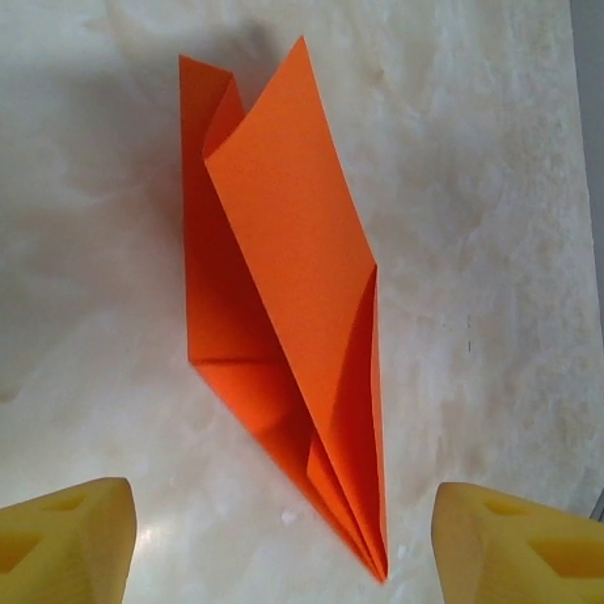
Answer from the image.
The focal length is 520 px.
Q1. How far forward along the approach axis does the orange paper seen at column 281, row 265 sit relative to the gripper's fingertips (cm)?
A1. About 5.8 cm.

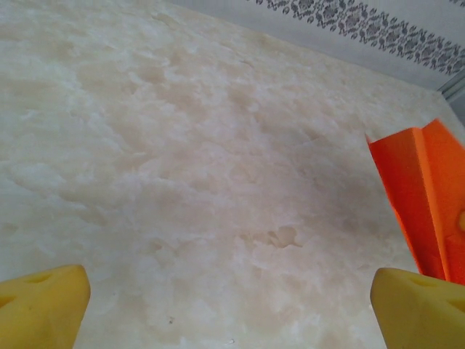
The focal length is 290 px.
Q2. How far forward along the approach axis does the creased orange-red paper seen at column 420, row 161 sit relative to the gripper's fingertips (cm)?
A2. About 14.4 cm.

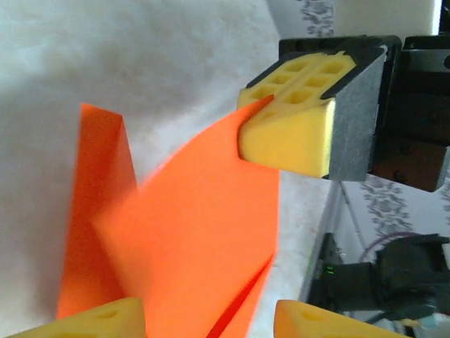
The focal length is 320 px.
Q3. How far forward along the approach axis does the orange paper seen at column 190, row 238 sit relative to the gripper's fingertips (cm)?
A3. About 3.1 cm.

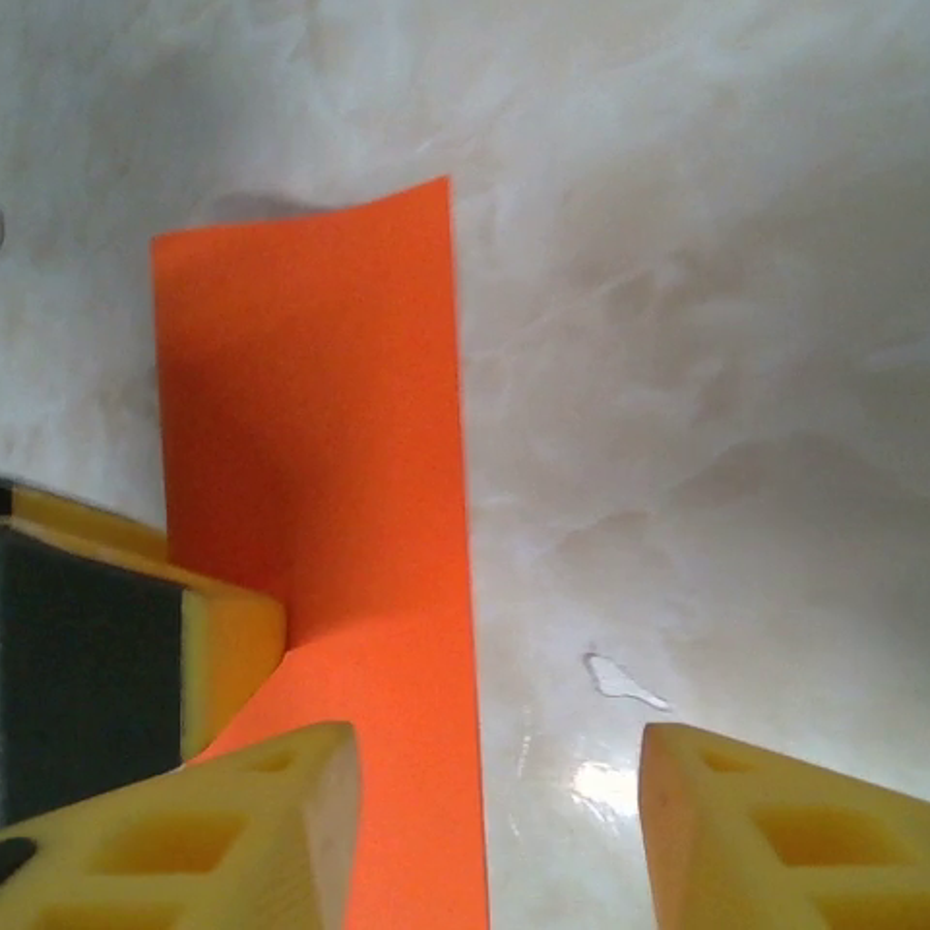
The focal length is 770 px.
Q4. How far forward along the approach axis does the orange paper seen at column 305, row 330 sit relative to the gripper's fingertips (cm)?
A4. About 11.2 cm.

